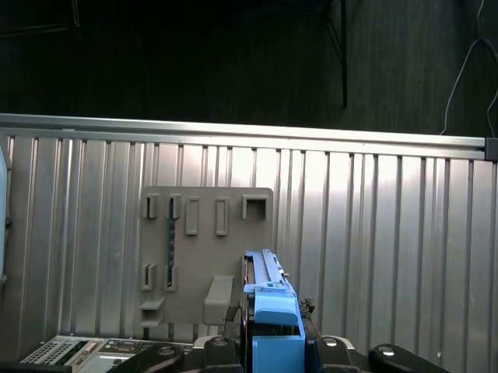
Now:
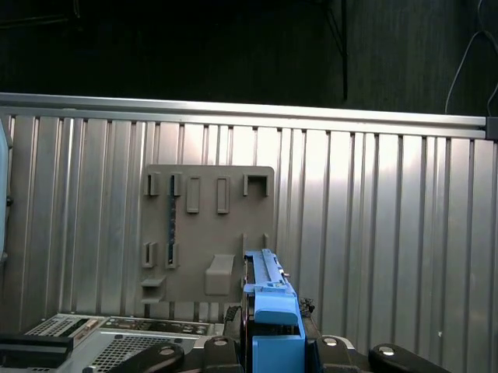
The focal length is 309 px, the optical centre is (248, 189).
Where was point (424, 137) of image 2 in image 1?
[423, 158]
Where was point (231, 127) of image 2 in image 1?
[230, 148]
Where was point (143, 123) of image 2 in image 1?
[142, 144]
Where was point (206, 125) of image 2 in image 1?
[205, 146]
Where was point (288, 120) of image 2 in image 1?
[287, 140]
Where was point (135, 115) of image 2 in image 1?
[133, 136]
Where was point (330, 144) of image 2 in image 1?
[329, 165]
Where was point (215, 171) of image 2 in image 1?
[214, 193]
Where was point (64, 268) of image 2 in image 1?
[64, 289]
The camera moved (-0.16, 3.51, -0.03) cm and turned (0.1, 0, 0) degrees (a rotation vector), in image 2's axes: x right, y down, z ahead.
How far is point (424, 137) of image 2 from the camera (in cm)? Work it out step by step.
Same point in image 1: (423, 158)
Lens distortion: small
With the camera's turn undone = (423, 158) rotated by (-0.1, 0, 0) degrees = (423, 159)
Parallax in y = 159 − 137 = 22 px
Pixels from centre = 159 − 189 = -30 px
Depth = (focal length × move down − pixels from centre × move ahead) ÷ parallax = (309 × 3.51 − (-30) × (-0.03)) ÷ 22 = (1084.59 − 0.9) ÷ 22 = 1083.69 ÷ 22 = 49.3 cm
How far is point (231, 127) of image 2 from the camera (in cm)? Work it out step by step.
Same point in image 1: (230, 148)
Lens distortion: small
With the camera's turn undone = (230, 148) rotated by (-0.1, 0, 0) degrees = (230, 149)
Parallax in y = 149 − 127 = 22 px
Pixels from centre = 149 − 189 = -40 px
Depth = (focal length × move down − pixels from centre × move ahead) ÷ parallax = (309 × 3.51 − (-40) × (-0.03)) ÷ 22 = (1084.59 − 1.2) ÷ 22 = 1083.39 ÷ 22 = 49.2 cm
